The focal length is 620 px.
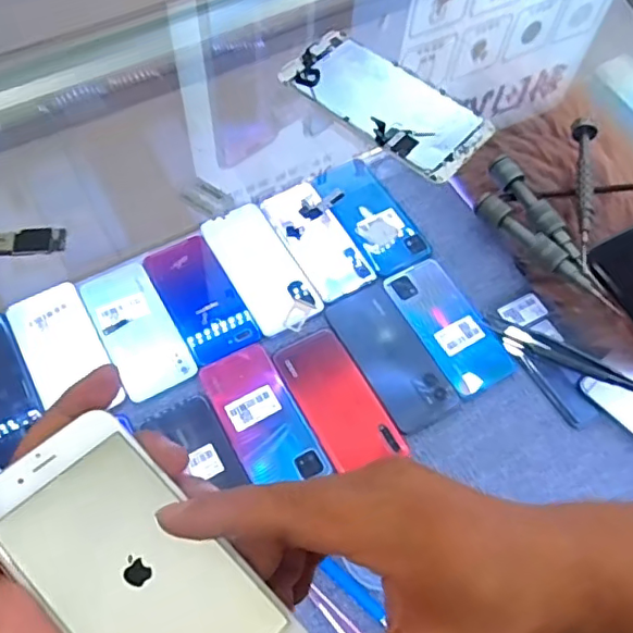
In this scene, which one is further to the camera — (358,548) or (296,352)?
(296,352)

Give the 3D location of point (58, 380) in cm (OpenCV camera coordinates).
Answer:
(-26.2, 6.5, 63.1)

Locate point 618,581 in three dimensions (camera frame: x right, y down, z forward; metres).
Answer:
(0.122, 0.107, 0.251)

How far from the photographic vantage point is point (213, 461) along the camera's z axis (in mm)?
593

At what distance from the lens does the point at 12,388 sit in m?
0.625

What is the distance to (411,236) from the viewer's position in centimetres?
72.6

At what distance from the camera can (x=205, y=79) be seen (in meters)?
1.669

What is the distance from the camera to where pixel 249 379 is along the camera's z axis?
0.639 meters

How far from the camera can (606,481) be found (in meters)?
0.613

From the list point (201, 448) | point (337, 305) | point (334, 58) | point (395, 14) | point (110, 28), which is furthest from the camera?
point (395, 14)

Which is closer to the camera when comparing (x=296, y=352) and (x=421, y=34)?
(x=296, y=352)

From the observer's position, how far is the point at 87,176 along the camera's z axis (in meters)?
0.753

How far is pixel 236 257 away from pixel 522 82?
2101 mm

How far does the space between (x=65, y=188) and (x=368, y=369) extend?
1.388 feet

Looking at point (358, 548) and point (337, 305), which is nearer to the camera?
point (358, 548)

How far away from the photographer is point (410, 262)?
0.714 metres

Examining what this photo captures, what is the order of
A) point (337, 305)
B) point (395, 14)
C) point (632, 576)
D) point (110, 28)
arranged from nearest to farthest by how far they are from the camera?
point (632, 576)
point (337, 305)
point (110, 28)
point (395, 14)

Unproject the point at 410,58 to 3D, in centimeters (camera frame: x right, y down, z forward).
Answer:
(29.8, -81.8, 197.2)

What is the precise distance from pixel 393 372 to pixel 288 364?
0.109 m

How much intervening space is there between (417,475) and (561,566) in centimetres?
7.0

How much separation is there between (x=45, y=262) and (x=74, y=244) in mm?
45

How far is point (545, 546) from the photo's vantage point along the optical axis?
9.90 inches

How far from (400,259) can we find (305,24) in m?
1.260
